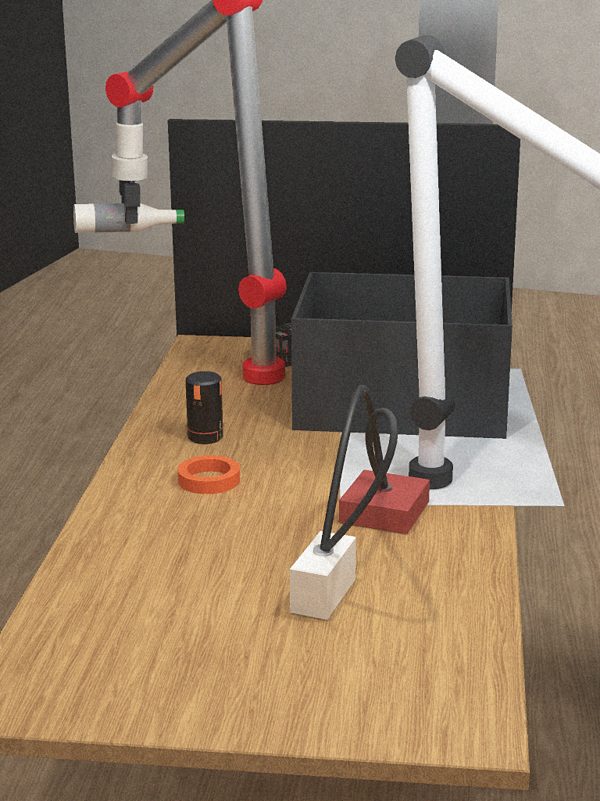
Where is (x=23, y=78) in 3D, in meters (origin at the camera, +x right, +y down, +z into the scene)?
(-1.154, -1.343, 5.857)

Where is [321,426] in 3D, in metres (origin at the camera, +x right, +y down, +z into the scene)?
(0.040, 0.049, 2.633)

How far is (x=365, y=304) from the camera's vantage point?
9.322 ft

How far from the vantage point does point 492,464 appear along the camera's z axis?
2.49 metres

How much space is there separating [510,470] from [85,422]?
7.739 ft

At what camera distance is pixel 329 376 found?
8.510 ft

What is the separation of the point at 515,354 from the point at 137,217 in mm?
2463

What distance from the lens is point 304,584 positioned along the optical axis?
199.3cm

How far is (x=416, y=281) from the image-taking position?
229.2 cm

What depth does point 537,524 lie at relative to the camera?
152.41 inches

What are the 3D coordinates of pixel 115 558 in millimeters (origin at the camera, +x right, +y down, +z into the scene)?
(-287, 245, 2181)

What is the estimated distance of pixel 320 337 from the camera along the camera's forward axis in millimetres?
2567

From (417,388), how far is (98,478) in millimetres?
605

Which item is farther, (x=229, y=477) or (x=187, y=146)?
(x=187, y=146)

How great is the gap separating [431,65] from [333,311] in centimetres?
78.9

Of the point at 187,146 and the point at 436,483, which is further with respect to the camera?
the point at 187,146

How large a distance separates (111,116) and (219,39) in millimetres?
631

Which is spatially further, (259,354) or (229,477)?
(259,354)

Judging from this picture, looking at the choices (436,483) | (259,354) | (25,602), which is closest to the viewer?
(25,602)

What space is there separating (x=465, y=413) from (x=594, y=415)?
6.915 feet

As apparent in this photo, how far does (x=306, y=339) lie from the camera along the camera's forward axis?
257.2 cm

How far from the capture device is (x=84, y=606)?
2.04m

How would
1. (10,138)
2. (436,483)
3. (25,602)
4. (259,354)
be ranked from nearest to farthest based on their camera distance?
(25,602)
(436,483)
(259,354)
(10,138)
